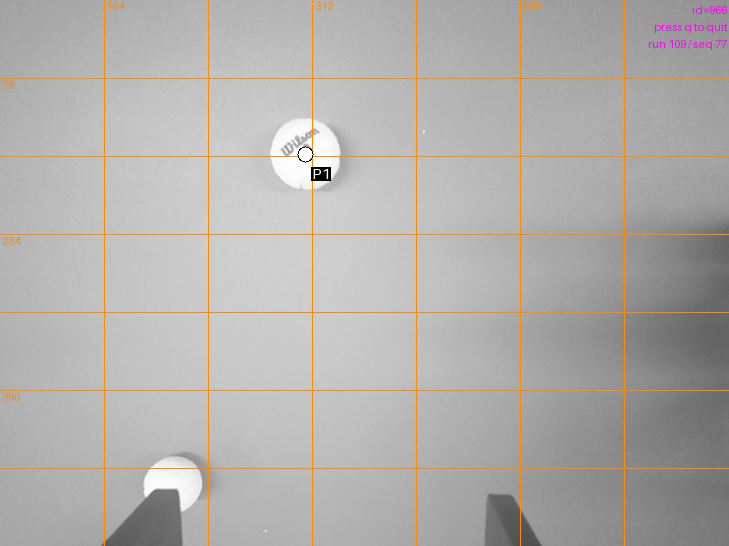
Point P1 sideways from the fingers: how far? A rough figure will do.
About 48mm left.
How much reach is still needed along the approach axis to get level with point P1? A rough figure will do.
About 345mm.
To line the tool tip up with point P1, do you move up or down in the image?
Up from the camera's view.
